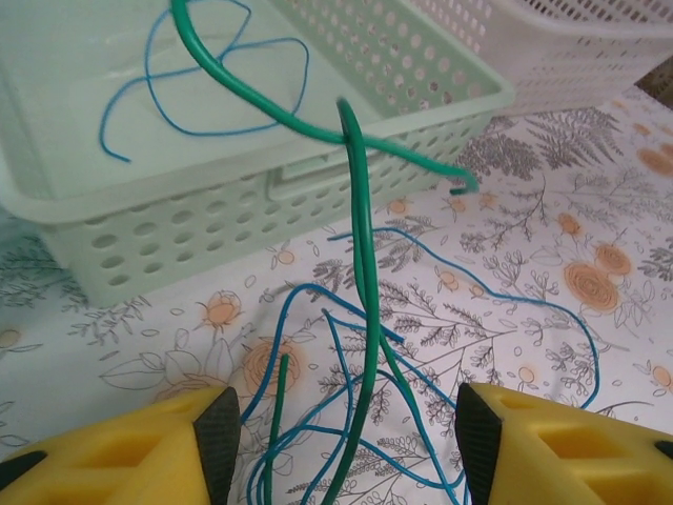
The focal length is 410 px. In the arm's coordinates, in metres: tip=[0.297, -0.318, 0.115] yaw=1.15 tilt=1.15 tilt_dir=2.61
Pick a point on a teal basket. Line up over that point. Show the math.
Teal basket: at (137, 226)
Spot straight below the gripper: (291, 483)
Error right in the image: about -0.073 m
Error up in the image: about 0.073 m
Image right, in the arm's axes = (cos(yaw), sin(yaw)) = (cos(1.15), sin(1.15)) = (0.408, 0.913)
Image up, in the arm's axes = (-sin(yaw), cos(yaw)) = (-0.913, 0.408)
Move = error right * image right + error up * image up = -0.073 * (0.408, 0.913) + 0.073 * (-0.913, 0.408) = (-0.096, -0.037) m
Goal = tip + move = (0.297, -0.318) + (-0.096, -0.037) = (0.201, -0.355) m
Distance to move = sqrt((-0.096)^2 + (-0.037)^2) = 0.103 m
Lined up already (within 0.02 m)? 0.103 >= 0.02, so no
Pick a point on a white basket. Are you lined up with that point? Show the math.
White basket: at (569, 53)
Spot straight below the gripper: (291, 483)
Error right in the image: about 0.175 m
Error up in the image: about 0.272 m
Image right, in the arm's axes = (cos(yaw), sin(yaw)) = (cos(1.15), sin(1.15)) = (0.408, 0.913)
Image up, in the arm's axes = (-sin(yaw), cos(yaw)) = (-0.913, 0.408)
Move = error right * image right + error up * image up = 0.175 * (0.408, 0.913) + 0.272 * (-0.913, 0.408) = (-0.177, 0.271) m
Goal = tip + move = (0.297, -0.318) + (-0.177, 0.271) = (0.120, -0.047) m
Distance to move = sqrt((-0.177)^2 + 0.271^2) = 0.324 m
Lined up (within 0.02 m)? 0.324 >= 0.02, so no
